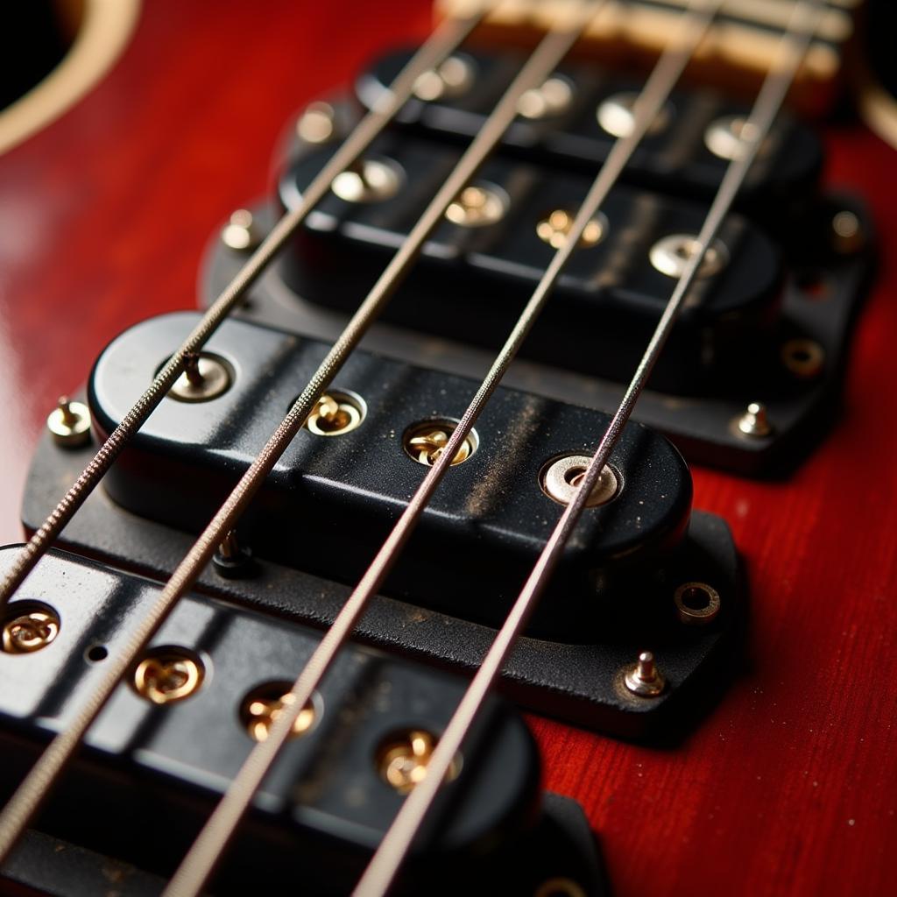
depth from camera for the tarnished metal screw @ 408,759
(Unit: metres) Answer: 0.23 m
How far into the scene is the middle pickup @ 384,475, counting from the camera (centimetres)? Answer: 26 cm
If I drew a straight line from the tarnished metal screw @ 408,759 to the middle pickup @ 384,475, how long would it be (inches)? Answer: 2 in
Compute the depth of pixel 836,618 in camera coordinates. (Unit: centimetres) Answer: 28 cm
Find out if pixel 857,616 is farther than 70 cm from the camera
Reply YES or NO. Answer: NO
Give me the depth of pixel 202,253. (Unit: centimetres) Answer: 34 cm
